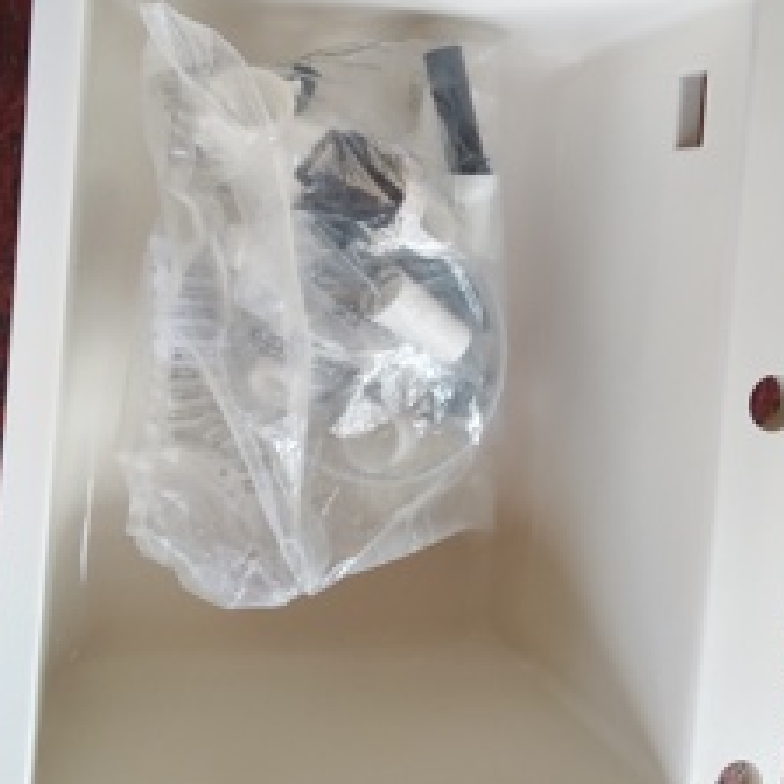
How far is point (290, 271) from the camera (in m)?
0.685
